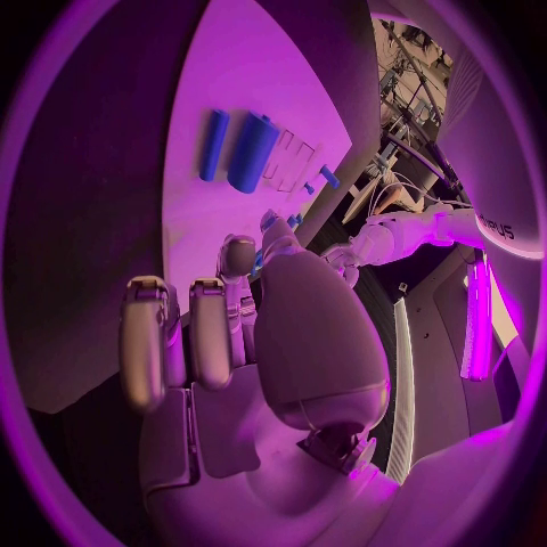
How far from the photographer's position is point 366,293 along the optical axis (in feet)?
5.781

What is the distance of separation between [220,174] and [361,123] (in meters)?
0.356

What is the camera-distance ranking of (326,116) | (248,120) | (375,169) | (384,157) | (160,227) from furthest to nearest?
(375,169) → (384,157) → (326,116) → (160,227) → (248,120)

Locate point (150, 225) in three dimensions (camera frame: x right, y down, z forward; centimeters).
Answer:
(-11.7, -3.8, 12.2)

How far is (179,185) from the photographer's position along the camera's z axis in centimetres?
11.7

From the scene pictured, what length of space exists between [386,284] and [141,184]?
3172 millimetres

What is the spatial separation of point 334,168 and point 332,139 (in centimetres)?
10.9

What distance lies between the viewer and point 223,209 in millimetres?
187

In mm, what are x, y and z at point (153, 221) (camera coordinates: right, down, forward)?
(-115, -41, 122)

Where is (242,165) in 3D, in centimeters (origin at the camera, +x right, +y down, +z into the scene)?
(-2.6, -8.1, 13.0)

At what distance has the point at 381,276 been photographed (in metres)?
2.319

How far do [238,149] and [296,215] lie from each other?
0.268 meters

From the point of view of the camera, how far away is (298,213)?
14.65 inches

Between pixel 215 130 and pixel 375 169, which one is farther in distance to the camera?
pixel 375 169

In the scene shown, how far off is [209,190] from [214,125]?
6.6cm

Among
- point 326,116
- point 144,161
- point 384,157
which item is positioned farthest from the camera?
point 384,157

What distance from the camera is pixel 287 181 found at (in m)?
0.213

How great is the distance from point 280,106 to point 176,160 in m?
0.114

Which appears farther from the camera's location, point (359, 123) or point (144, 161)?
point (359, 123)

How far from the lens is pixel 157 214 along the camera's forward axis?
0.122 meters

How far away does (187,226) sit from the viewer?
161 mm

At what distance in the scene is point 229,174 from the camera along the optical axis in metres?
0.141
